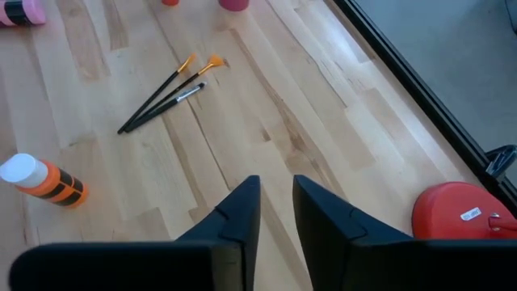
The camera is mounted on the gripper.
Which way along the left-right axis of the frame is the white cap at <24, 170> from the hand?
left
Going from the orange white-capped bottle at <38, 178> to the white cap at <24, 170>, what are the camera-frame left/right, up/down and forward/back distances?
left 0.4 centimetres; up 0.8 centimetres; back 1.0 centimetres
